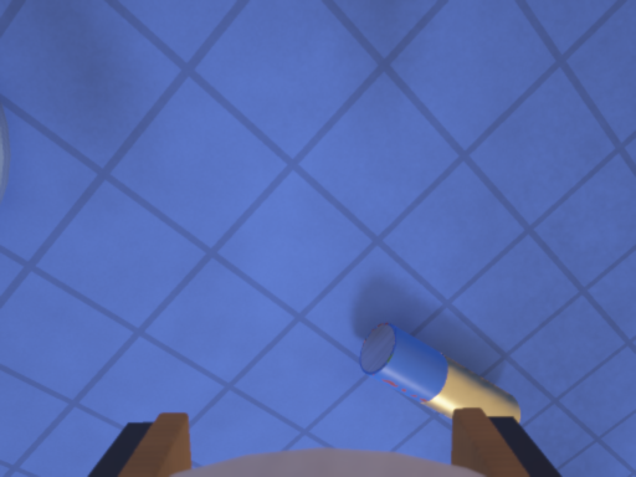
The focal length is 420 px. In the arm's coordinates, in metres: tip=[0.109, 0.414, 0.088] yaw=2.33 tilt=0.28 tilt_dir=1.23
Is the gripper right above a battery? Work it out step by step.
Battery: pixel (430, 375)
Where the gripper would land: (298, 308)
Gap right in the image: about 0.047 m
Gap up in the image: about -0.021 m
Image right, in the arm's axes = (cos(yaw), sin(yaw)) = (cos(2.33), sin(2.33)) = (-0.688, 0.725)
Image up, in the arm's axes = (-sin(yaw), cos(yaw)) = (-0.725, -0.688)
Move = gap right * image right + gap up * image up = 0.047 * (-0.688, 0.725) + (-0.021) * (-0.725, -0.688) = (-0.017, 0.049) m
Goal = tip + move = (0.109, 0.414) + (-0.017, 0.049) = (0.092, 0.463) m
Length of the move = sqrt((-0.017)^2 + 0.049^2) = 0.052 m
Lined up (within 0.02 m)? 0.052 >= 0.02, so no
